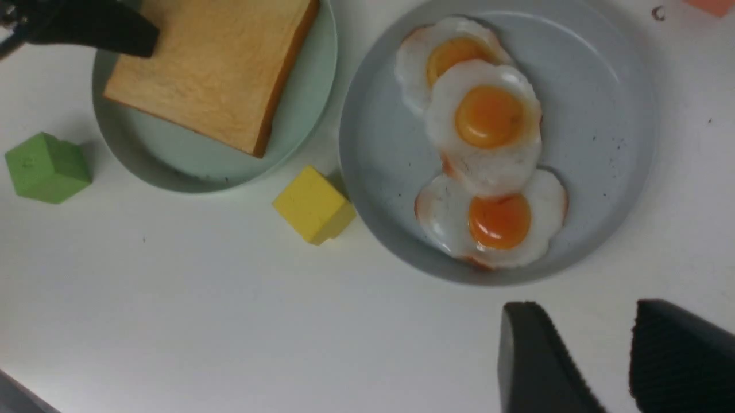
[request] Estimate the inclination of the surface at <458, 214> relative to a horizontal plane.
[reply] 4 degrees
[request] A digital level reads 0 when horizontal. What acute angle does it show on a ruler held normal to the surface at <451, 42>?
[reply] 74 degrees
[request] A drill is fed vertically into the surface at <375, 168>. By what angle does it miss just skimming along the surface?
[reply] 83 degrees
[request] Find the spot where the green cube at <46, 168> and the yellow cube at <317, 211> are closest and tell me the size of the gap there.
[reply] 15.8 cm
